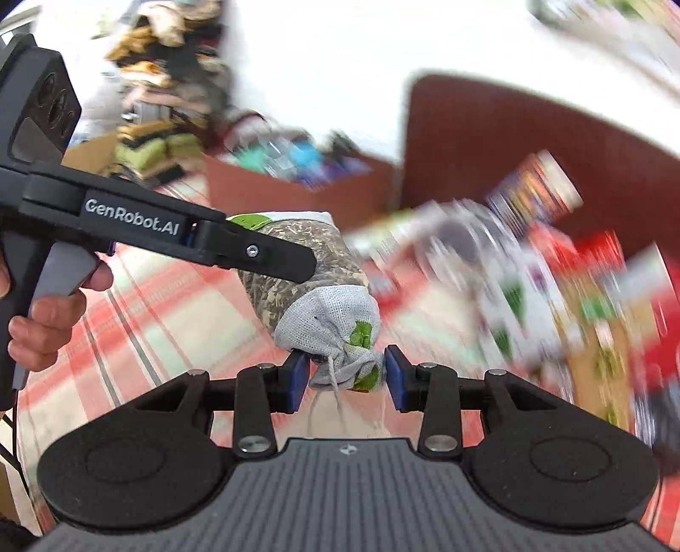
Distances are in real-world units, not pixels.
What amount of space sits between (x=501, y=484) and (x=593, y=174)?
36.2 cm

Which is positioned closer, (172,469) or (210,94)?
(172,469)

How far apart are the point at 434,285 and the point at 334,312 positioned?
0.272 m

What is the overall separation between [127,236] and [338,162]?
1.221 ft

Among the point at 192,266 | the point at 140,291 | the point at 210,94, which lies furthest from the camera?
the point at 210,94

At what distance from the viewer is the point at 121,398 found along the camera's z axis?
0.765 feet

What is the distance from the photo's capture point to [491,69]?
0.304 metres

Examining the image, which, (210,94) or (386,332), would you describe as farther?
(210,94)

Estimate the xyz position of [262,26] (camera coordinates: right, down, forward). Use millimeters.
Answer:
(-179, -511, 492)

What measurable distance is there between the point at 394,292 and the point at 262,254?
0.852 feet

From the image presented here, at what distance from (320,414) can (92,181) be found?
23.4 cm

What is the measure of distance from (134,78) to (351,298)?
836 mm

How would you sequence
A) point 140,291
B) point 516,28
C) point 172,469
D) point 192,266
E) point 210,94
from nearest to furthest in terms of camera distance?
point 172,469
point 516,28
point 140,291
point 192,266
point 210,94

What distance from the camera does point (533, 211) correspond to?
32.4cm

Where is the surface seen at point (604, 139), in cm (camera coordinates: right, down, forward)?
(27.6, -14.5, 23.7)

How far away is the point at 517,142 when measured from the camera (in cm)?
31.3

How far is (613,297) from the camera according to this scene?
0.811 ft

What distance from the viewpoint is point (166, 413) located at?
6.0 cm

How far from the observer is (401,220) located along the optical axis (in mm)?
433

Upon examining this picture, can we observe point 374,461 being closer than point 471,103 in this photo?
Yes

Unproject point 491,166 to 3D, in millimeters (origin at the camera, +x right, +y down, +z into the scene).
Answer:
(176, -133, 351)

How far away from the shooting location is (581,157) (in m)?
0.266

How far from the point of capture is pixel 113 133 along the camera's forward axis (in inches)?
31.18
